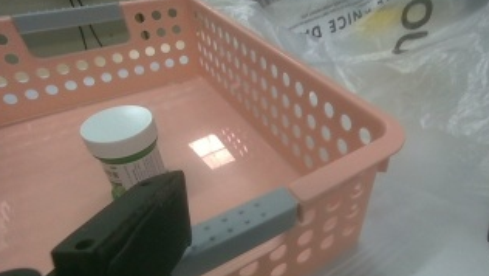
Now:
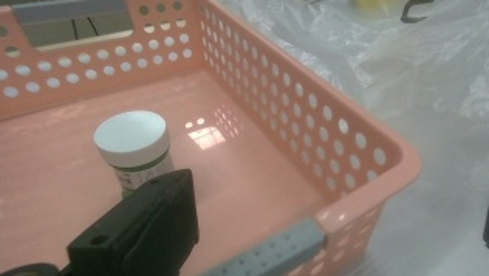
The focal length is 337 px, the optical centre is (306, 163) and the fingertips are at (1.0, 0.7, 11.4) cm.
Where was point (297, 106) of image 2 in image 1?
[285, 96]
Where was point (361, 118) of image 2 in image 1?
[345, 99]
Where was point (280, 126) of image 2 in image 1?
[272, 121]
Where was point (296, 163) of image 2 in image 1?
[288, 158]
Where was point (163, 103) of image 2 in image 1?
[158, 107]
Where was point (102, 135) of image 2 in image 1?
[89, 127]
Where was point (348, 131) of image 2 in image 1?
[334, 114]
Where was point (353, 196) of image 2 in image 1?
[330, 166]
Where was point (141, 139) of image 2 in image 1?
[128, 130]
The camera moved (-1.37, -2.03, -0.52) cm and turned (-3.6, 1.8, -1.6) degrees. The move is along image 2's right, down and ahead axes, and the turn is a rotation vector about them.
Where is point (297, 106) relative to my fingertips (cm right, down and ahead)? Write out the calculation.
Same point in image 1: (285, 96)
Lens distortion: small
Without the rotation = (285, 96) rotated by (3.6, -1.8, 1.6) degrees = (276, 73)
Shift in y = 73 - 106 = -33 px
Pixels from centre = 73 - 163 = -90 px
Depth = (focal length * move down - pixels from centre * move ahead) / shift = (337 * (-2.03) - (-90) * (-0.52)) / (-33) = (-684.11 - 46.8) / (-33) = -730.91 / (-33) = 22.1 cm
Right of the camera = (x - centre x) * depth / focal length = (297 - 306) * 22.1 / 337 = -0.6 cm
Down from the camera = (y - centre y) * depth / focal length = (106 - 163) * 22.1 / 337 = -3.7 cm
From the fingertips = (right, down, depth) - fingertips = (-0.6, -3.7, 22.1) - (1.0, 0.7, 11.4) = (-1.6, -4.4, 10.7) cm
Would closing now pinch that exact spot? no
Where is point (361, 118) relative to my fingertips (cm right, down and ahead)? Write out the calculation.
Same point in image 1: (345, 99)
Lens distortion: small
Without the rotation = (345, 99) rotated by (3.6, -1.8, 1.6) degrees = (337, 78)
Shift in y = 78 - 118 = -40 px
Pixels from centre = 78 - 163 = -85 px
Depth = (focal length * move down - pixels from centre * move ahead) / shift = (337 * (-2.03) - (-85) * (-0.52)) / (-40) = (-684.11 - 44.2) / (-40) = -728.31 / (-40) = 18.2 cm
Right of the camera = (x - centre x) * depth / focal length = (361 - 306) * 18.2 / 337 = 3.0 cm
Down from the camera = (y - centre y) * depth / focal length = (118 - 163) * 18.2 / 337 = -2.4 cm
From the fingertips = (right, down, depth) - fingertips = (3.0, -2.4, 18.2) - (1.0, 0.7, 11.4) = (2.0, -3.1, 6.8) cm
Would closing now pinch that exact spot? no
